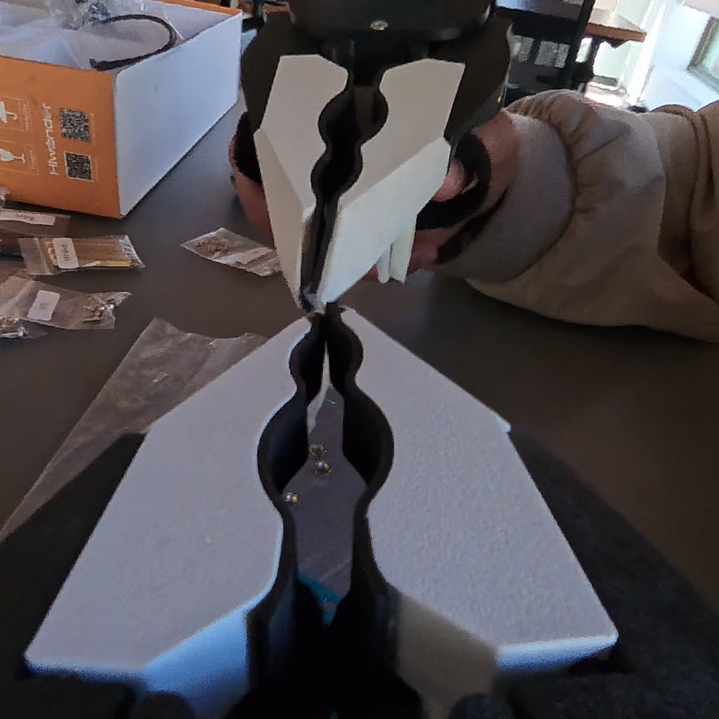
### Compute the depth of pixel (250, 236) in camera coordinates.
41.1 centimeters

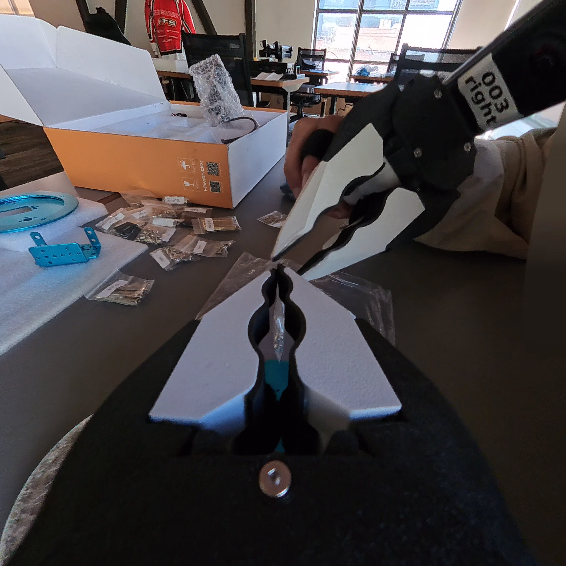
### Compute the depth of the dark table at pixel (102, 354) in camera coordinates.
20.4 centimeters

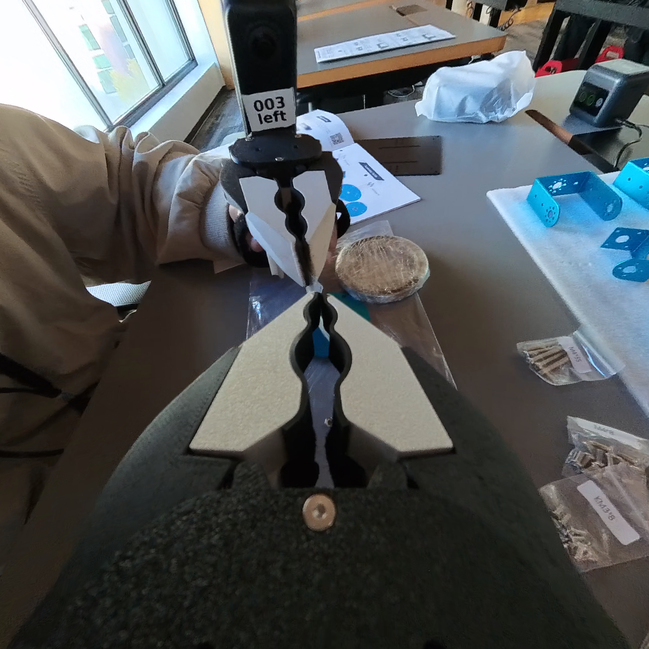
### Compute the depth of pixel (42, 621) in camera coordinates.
4.1 centimeters

